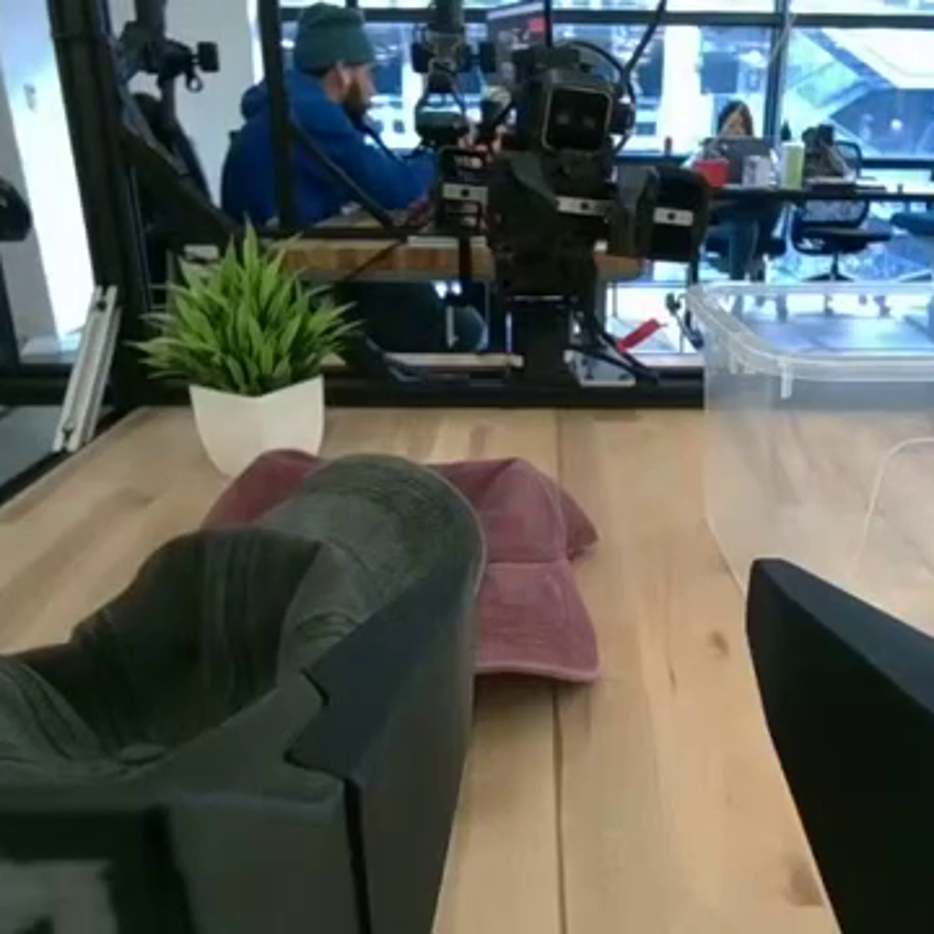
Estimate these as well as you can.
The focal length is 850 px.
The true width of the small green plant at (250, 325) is 10.2 centimeters.
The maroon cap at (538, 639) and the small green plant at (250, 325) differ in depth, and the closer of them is the maroon cap.
